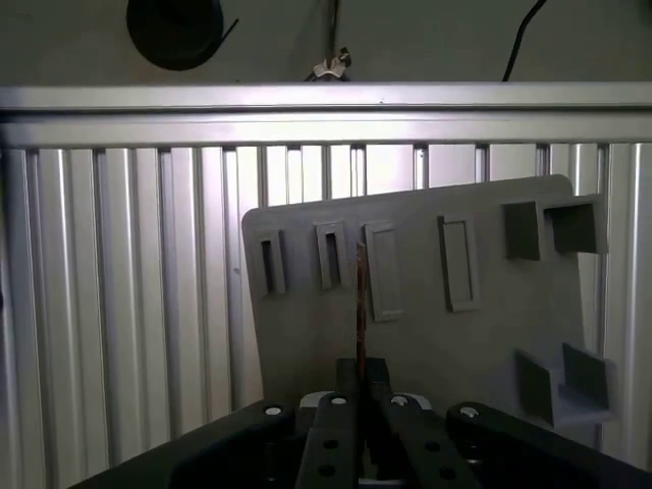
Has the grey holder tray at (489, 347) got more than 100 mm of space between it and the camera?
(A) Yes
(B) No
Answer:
A
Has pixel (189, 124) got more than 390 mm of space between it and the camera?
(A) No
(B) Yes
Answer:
A
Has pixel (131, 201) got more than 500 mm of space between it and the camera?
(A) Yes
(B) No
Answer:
B
